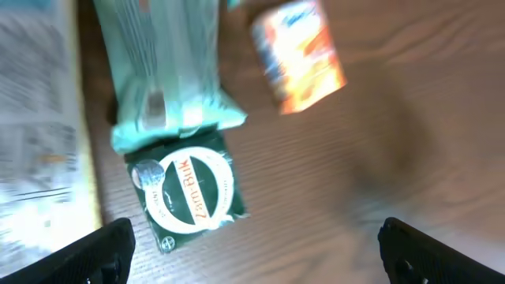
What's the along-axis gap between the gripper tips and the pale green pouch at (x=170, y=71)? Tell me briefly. 7.1 centimeters in the pointing direction.
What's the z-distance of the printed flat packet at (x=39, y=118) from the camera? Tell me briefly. Maybe 11.2 centimeters.
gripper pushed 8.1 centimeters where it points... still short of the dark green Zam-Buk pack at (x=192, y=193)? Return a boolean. false
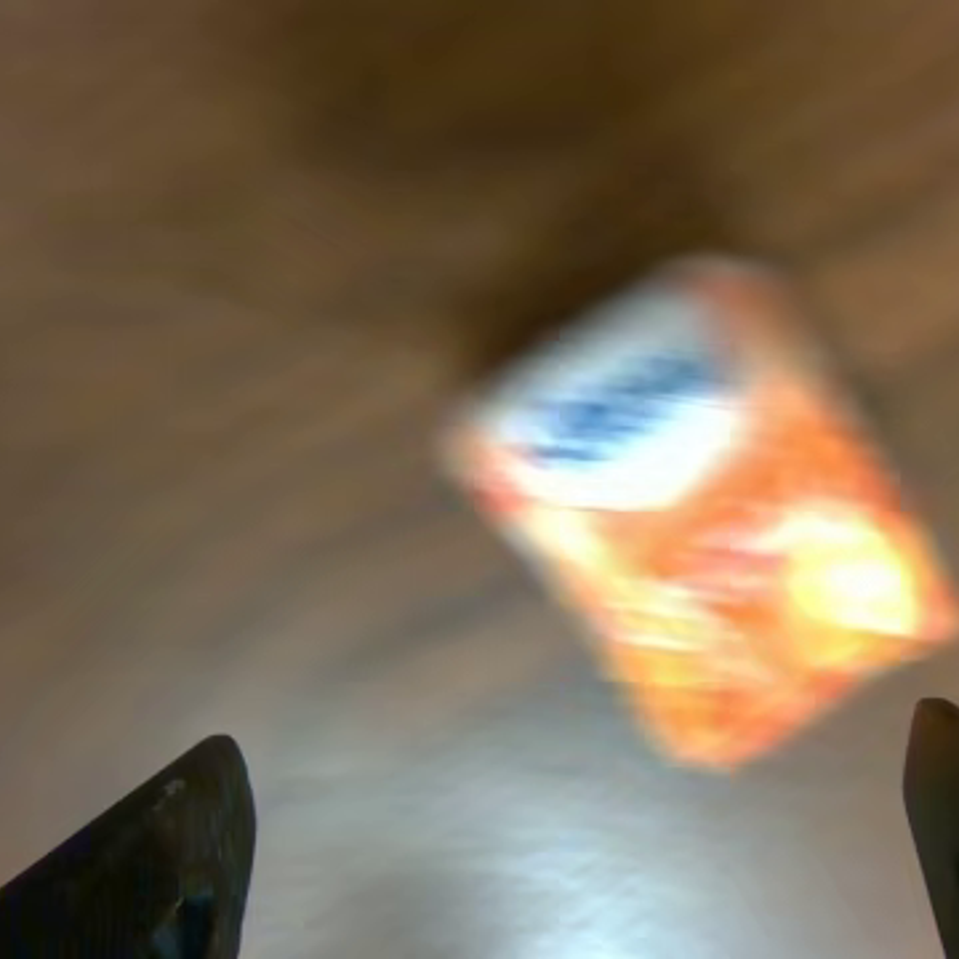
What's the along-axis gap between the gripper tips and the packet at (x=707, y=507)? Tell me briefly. 5.2 centimeters in the pointing direction.
